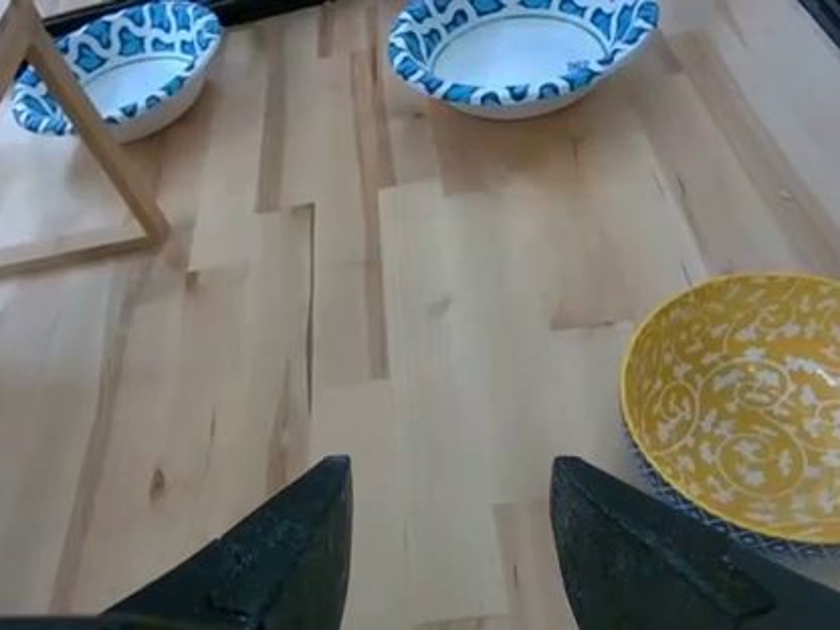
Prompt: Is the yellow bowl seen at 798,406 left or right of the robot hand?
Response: Right

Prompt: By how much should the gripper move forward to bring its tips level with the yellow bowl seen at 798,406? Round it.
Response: About 17 centimeters

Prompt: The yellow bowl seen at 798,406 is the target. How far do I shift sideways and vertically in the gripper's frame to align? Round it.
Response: Right 17 centimeters / down 6 centimeters

